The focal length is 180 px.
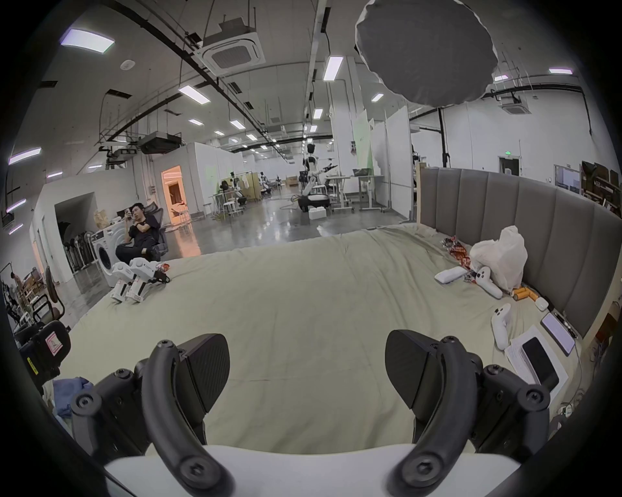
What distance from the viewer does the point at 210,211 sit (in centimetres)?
589.6

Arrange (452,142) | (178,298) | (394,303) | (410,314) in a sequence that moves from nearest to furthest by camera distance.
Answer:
(410,314) < (394,303) < (178,298) < (452,142)

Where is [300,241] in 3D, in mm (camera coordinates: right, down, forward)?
(-61, -41, 993)

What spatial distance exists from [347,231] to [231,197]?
4681mm

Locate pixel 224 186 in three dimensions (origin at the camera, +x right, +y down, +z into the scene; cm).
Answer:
(-286.0, -204.5, 540.4)

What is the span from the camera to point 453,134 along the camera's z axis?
4723mm

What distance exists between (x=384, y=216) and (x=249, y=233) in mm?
2480

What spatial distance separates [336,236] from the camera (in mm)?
999

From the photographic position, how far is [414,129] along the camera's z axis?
619.7cm

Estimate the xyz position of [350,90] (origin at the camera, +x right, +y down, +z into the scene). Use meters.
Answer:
(1.279, -5.175, 4.450)

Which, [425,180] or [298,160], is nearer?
[425,180]

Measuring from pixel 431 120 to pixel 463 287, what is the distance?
8.577m

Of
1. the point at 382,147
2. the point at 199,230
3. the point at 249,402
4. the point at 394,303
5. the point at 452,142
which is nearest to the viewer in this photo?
the point at 249,402

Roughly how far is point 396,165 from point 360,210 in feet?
4.081

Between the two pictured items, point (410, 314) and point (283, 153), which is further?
point (283, 153)

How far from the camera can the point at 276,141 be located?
20.631 feet

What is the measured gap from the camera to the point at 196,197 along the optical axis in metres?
5.640

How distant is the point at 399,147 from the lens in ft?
7.968

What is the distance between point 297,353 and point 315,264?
41.4 centimetres

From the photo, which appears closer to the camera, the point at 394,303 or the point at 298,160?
the point at 394,303

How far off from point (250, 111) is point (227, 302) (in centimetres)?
795.8

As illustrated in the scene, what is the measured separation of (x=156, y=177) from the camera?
5.128m

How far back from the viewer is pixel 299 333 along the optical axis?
40.7cm
